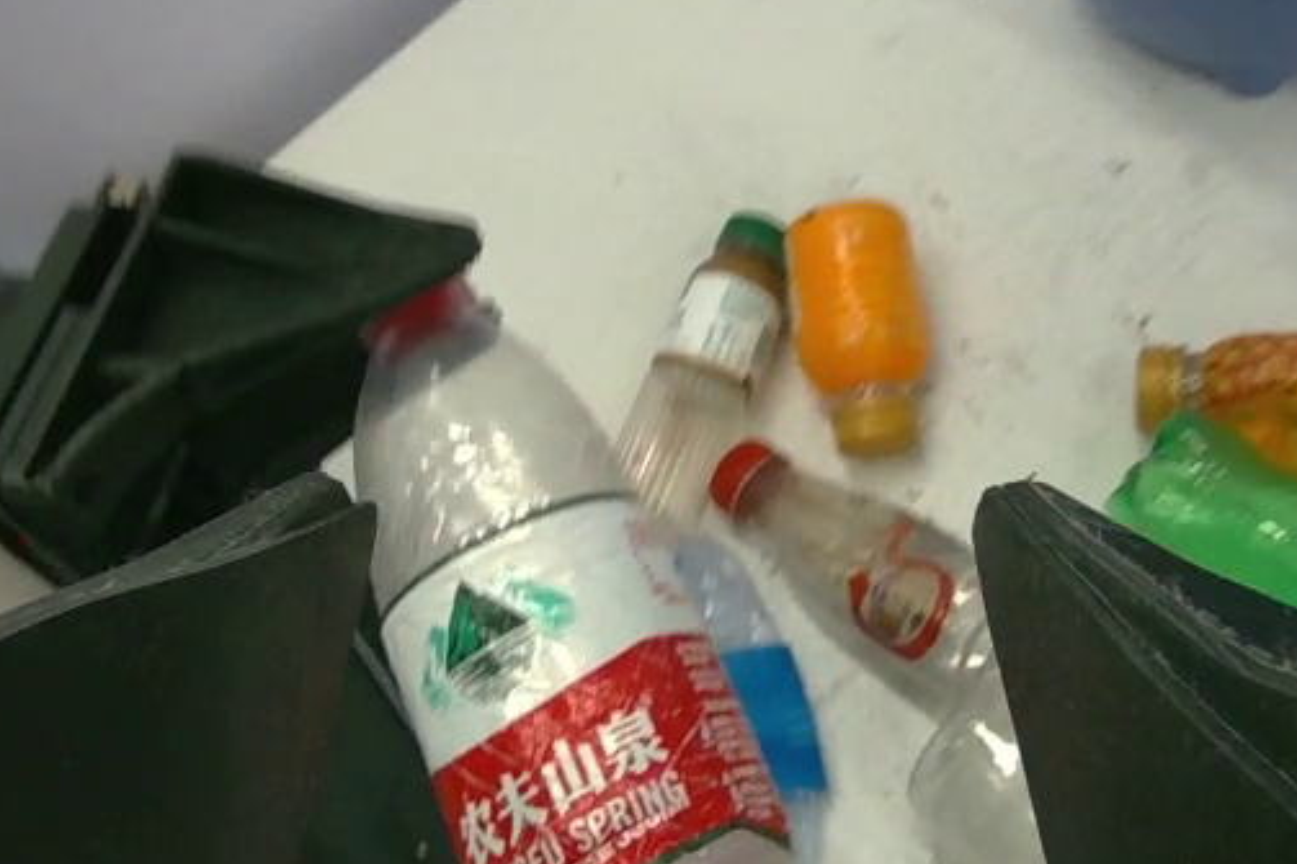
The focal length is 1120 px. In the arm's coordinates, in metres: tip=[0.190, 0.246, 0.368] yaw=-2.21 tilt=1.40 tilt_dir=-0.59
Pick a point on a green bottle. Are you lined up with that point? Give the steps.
Green bottle: pixel (1285, 542)
Spot straight below the gripper: (945, 830)
Gap right in the picture: about 0.142 m
Gap up in the picture: about 0.089 m
Picture right, in the arm's axes = (cos(yaw), sin(yaw)) = (cos(-2.21), sin(-2.21)) = (-0.597, -0.803)
Picture up, in the arm's axes = (-sin(yaw), cos(yaw)) = (0.803, -0.597)
Move = gap right * picture right + gap up * picture up = 0.142 * (-0.597, -0.803) + 0.089 * (0.803, -0.597) = (-0.013, -0.167) m
Goal = tip + move = (0.190, 0.246) + (-0.013, -0.167) = (0.177, 0.079) m
Length of the move = sqrt((-0.013)^2 + (-0.167)^2) = 0.168 m
Lined up (within 0.02 m)? 0.168 >= 0.02, so no
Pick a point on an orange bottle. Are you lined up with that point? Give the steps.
Orange bottle: pixel (857, 321)
Spot straight below the gripper: (945, 830)
Gap right in the picture: about -0.011 m
Gap up in the picture: about 0.214 m
Picture right, in the arm's axes = (cos(yaw), sin(yaw)) = (cos(-2.21), sin(-2.21)) = (-0.597, -0.803)
Picture up, in the arm's axes = (-sin(yaw), cos(yaw)) = (0.803, -0.597)
Move = gap right * picture right + gap up * picture up = -0.011 * (-0.597, -0.803) + 0.214 * (0.803, -0.597) = (0.178, -0.119) m
Goal = tip + move = (0.190, 0.246) + (0.178, -0.119) = (0.368, 0.127) m
Length of the move = sqrt(0.178^2 + (-0.119)^2) = 0.214 m
Lined up (within 0.02 m)? 0.214 >= 0.02, so no
